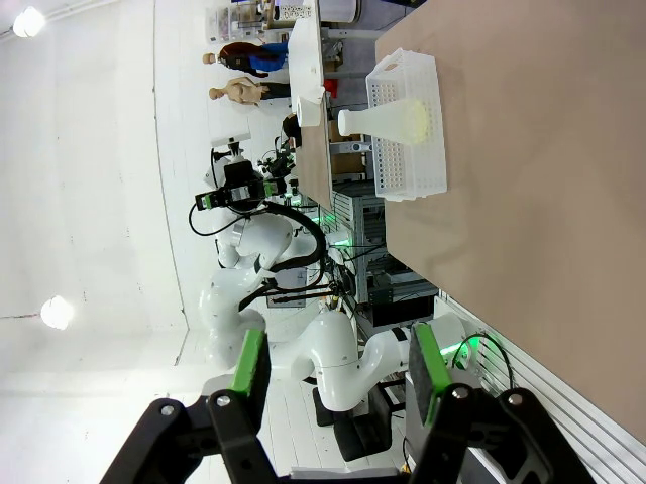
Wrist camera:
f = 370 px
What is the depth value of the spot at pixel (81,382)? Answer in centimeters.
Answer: Approximately 344.8 centimeters.
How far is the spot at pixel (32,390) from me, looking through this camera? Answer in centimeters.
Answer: Approximately 311.9 centimeters.
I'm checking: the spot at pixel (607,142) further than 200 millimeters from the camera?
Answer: Yes.
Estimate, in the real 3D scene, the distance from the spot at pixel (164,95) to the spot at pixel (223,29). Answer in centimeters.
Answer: Approximately 111.4 centimeters.
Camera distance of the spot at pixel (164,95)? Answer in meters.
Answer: Approximately 4.017 meters.
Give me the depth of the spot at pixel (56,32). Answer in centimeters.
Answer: Approximately 331.6 centimeters.
